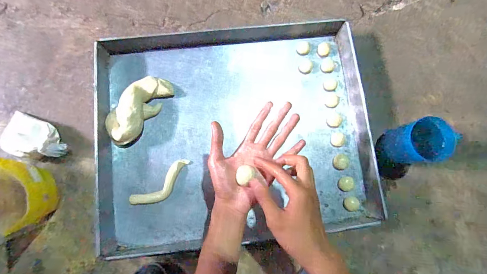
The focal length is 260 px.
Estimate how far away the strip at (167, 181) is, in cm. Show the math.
Opposite edges: (131, 205), (190, 160)
Real size ~ 14.1 cm
Size in the image = sqrt((190 - 131)**2 + (205 - 160)**2) = 74 px
Depth = focal length * real size / size in the image = 260 * 14.1 / 74 = 49.5 cm
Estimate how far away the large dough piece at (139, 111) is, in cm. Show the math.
Opposite edges: (164, 79), (113, 141)
Real size ~ 15.7 cm
Size in the image = sqrt((164 - 113)**2 + (141 - 79)**2) = 80 px
Depth = focal length * real size / size in the image = 260 * 15.7 / 80 = 51.0 cm
